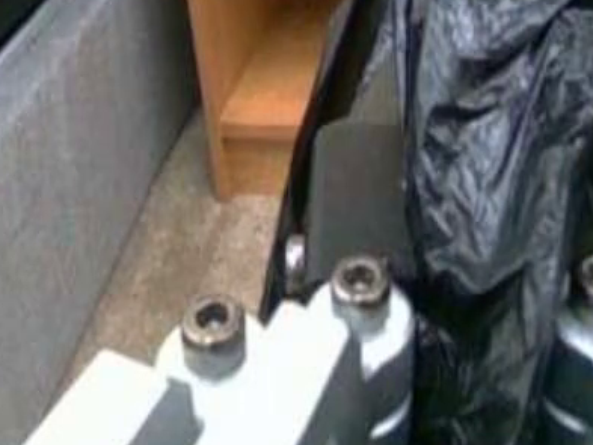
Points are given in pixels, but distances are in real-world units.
> What's the spatial distance between the point at 218,94 and the point at 71,138?
About 15.6 cm.
> What depth does the camera see the point at 55,198 at?
About 57.7 cm.
> Find the distance between the point at 71,138 and the camera.
About 59.6 cm.
> i need the depth for the point at 163,94
About 74.5 cm.
